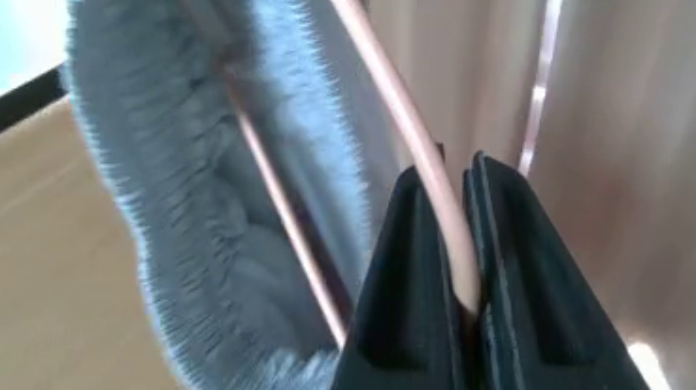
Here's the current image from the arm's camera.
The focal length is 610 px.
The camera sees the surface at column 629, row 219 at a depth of 85 centimetres.
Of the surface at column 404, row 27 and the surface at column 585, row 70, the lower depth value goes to the surface at column 585, row 70.
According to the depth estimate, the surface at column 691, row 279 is 85 centimetres from the camera.
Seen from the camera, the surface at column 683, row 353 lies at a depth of 97 centimetres.
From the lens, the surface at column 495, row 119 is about 89 centimetres away.
